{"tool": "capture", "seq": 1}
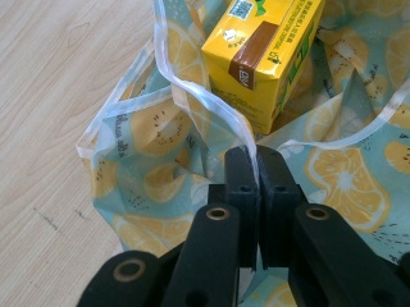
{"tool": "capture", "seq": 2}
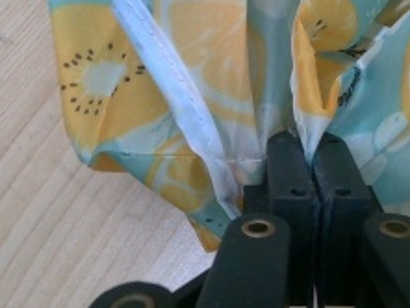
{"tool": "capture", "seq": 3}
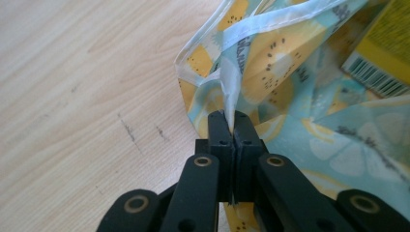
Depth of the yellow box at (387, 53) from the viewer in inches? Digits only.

4.5

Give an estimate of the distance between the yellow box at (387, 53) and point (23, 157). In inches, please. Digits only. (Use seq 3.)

10.7

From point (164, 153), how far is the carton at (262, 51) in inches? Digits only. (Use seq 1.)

3.4

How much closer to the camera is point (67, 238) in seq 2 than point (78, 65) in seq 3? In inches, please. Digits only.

1.8

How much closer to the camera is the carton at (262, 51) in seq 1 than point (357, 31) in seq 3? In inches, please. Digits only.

1.0

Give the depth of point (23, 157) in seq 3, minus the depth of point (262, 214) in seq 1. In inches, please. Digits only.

3.7

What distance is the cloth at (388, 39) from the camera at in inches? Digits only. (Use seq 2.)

3.5

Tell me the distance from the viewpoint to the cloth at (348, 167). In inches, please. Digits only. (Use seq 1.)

7.2

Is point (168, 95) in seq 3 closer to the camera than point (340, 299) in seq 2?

nope

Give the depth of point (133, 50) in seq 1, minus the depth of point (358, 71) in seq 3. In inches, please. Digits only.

5.0

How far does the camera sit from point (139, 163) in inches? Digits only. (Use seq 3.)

6.2

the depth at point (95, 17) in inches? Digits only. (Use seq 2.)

4.6

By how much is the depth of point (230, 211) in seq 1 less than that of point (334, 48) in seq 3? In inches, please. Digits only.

3.2

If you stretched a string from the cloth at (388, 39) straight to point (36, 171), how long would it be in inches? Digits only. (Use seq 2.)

5.3

